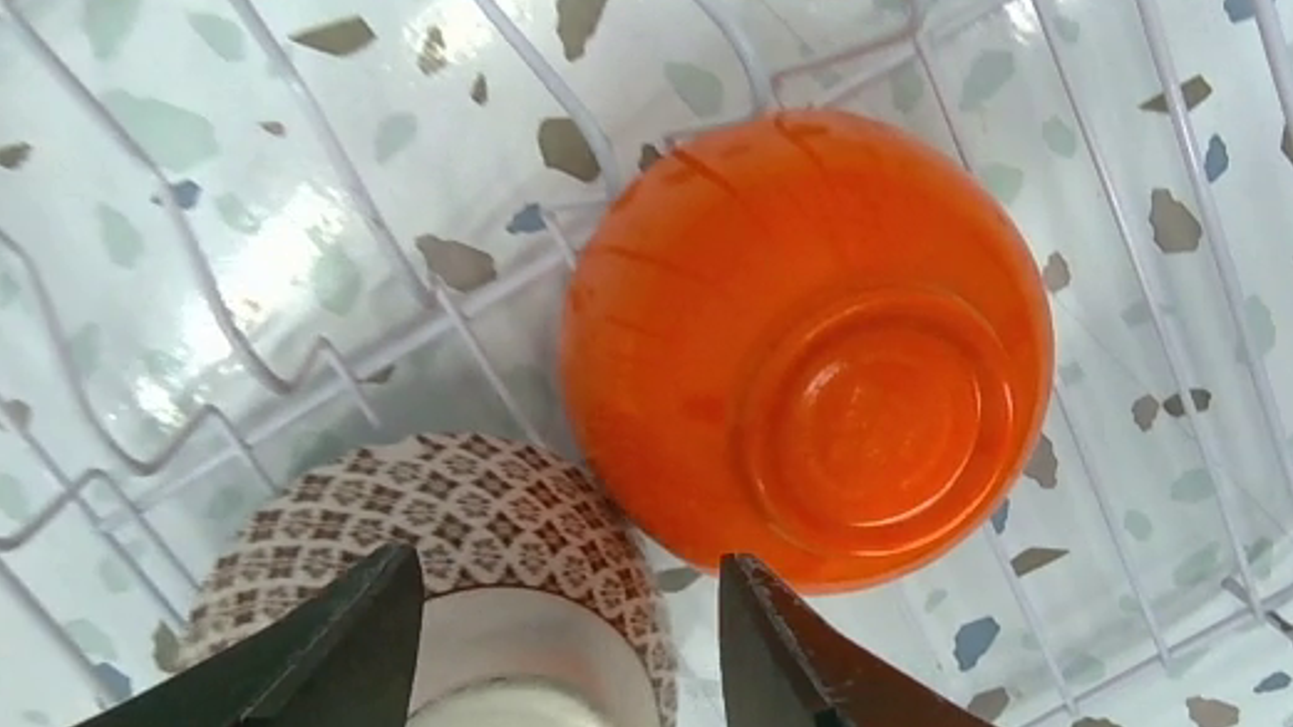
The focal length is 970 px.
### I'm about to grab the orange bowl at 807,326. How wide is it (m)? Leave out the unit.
0.100

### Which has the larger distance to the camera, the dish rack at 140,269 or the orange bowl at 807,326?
dish rack

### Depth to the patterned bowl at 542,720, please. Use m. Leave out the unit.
0.176

